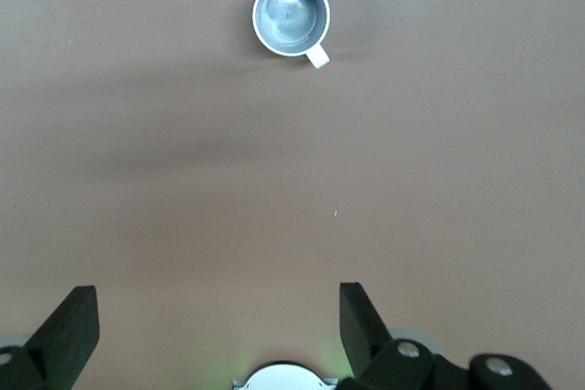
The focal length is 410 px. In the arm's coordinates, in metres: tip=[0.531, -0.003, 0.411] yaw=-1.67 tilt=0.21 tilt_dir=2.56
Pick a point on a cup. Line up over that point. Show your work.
Cup: pixel (293, 16)
Where the gripper would land: (265, 95)
Offset right in the image ≈ 0.036 m
Offset up in the image ≈ 0.103 m
Image right, in the arm's axes = (cos(yaw), sin(yaw)) = (cos(-1.67), sin(-1.67)) = (-0.099, -0.995)
Image up, in the arm's axes = (-sin(yaw), cos(yaw)) = (0.995, -0.099)
Move = offset right · image right + offset up · image up = 0.036 · (-0.099, -0.995) + 0.103 · (0.995, -0.099) = (0.099, -0.046) m
Target = tip + move = (0.531, -0.003) + (0.099, -0.046) = (0.630, -0.049) m
Distance to move = √(0.099² + (-0.046)²) = 0.109 m
Lined up before the move (within 0.02 m)? 0.109 ≥ 0.02, so no
